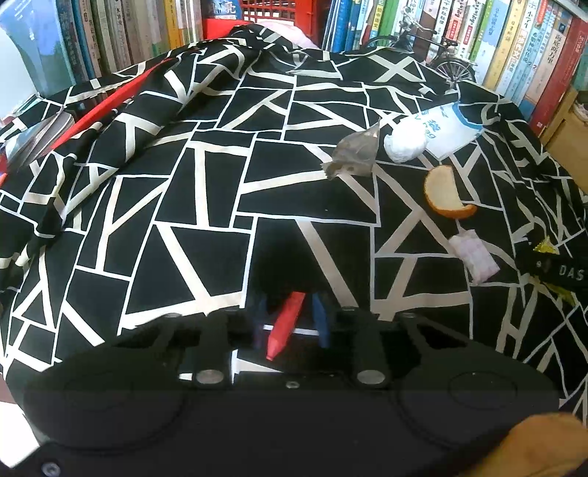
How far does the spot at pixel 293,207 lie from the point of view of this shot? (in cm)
21.0

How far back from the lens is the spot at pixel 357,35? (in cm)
32.2

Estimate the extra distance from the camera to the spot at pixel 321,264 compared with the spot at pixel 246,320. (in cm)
9.2

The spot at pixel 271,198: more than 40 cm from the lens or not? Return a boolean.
False

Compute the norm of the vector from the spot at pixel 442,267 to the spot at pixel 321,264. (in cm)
9.3

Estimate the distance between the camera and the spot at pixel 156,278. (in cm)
18.0

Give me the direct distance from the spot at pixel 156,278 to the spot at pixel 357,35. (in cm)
40.3

